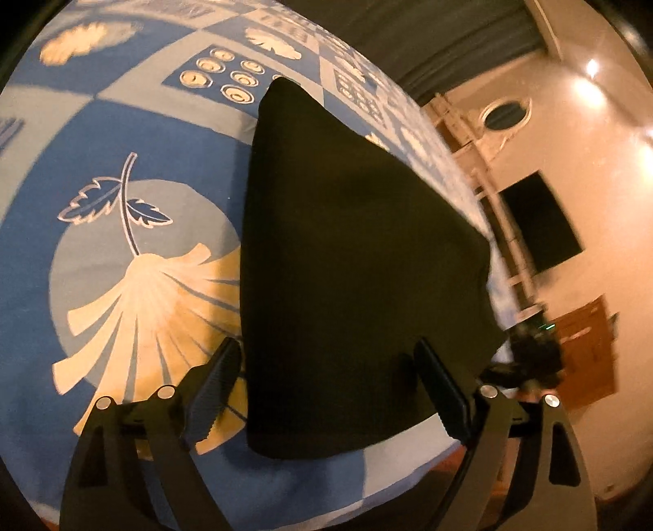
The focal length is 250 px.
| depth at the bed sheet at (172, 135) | 12.2 cm. |
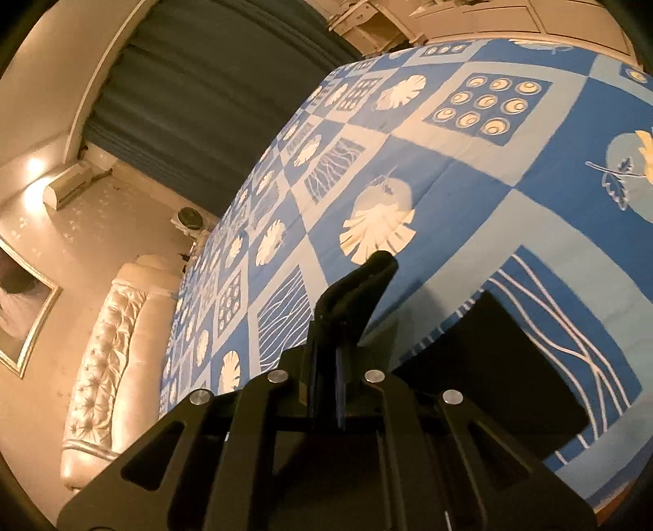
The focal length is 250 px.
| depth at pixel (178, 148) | 203.3 cm. |
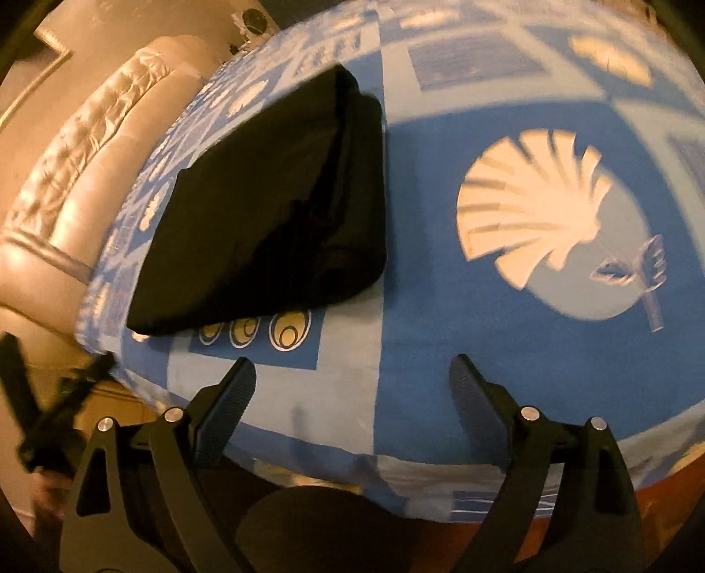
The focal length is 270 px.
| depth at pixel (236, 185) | 16.8 cm. |
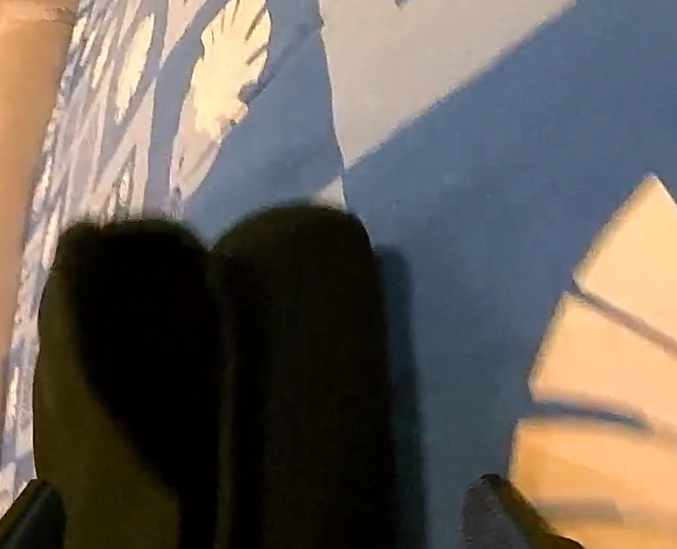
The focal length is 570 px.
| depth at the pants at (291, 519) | 11.6 cm. |
